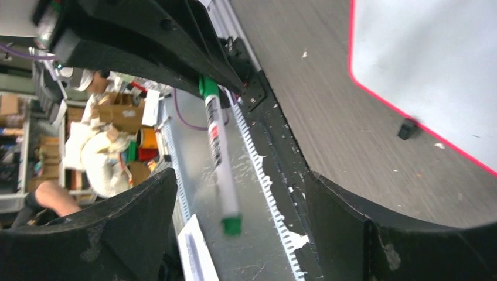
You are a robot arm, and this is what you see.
Question: The small green cap located at (x=232, y=222) sideways from the fingers: how far?
Answer: 0.4 centimeters to the left

